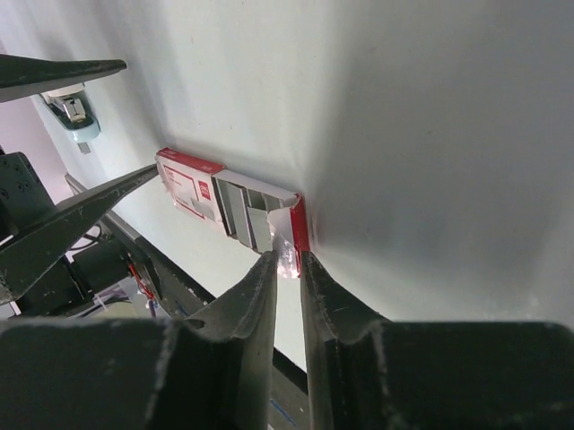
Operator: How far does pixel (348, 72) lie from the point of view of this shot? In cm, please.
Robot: 9.9 centimetres
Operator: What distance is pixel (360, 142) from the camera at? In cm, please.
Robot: 10.8 centimetres
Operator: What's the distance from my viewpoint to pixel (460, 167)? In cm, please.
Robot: 8.7 centimetres
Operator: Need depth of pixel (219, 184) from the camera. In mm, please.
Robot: 176 millimetres
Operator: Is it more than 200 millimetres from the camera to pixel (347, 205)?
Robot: no
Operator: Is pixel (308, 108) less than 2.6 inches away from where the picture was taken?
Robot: no
